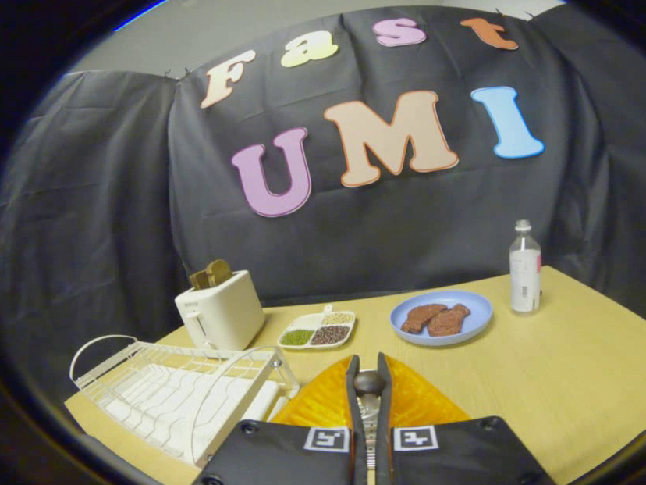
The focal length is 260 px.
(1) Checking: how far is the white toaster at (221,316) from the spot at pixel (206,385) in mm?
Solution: 161 mm
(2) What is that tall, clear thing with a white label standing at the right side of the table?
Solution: It's a plastic bottle.
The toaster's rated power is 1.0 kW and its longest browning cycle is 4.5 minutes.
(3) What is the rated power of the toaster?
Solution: 1.0 kW
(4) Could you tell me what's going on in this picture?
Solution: A gripper faces a light wooden table set with a toaster, a wire rack, a divided dish, a plate of brown food and a few other things, in front of a black curtain with colourful letters spelling "Fast UMI".
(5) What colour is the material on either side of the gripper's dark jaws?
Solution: Orange
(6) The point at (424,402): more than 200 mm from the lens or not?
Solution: Nope
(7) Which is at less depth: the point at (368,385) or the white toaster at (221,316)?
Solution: The point at (368,385)
